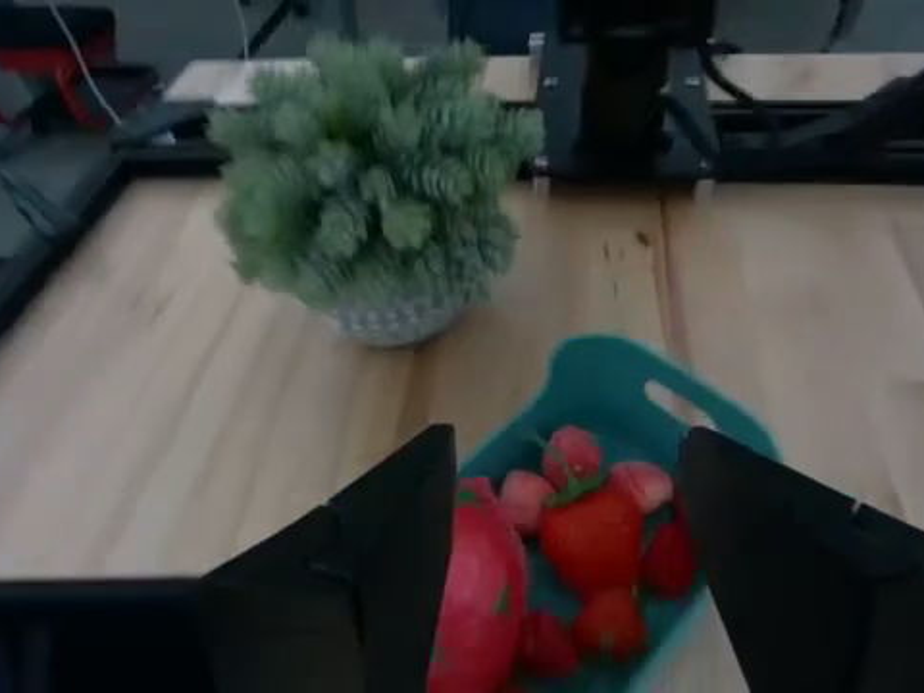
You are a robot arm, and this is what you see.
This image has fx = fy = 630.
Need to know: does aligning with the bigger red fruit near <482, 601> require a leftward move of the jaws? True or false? true
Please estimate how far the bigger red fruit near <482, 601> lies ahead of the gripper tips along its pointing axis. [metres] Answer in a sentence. Along the tool axis, the bigger red fruit near <482, 601> sits beyond the tool tip by 0.070 m.
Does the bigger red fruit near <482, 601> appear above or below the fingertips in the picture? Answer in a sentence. The bigger red fruit near <482, 601> appears below the fingertips in the picture.
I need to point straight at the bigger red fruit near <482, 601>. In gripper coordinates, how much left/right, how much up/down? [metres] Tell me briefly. It's 0.020 m to the left and 0.094 m down.
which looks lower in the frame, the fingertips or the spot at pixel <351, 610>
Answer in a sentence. In the frame, the spot at pixel <351, 610> appears lower than the fingertips.
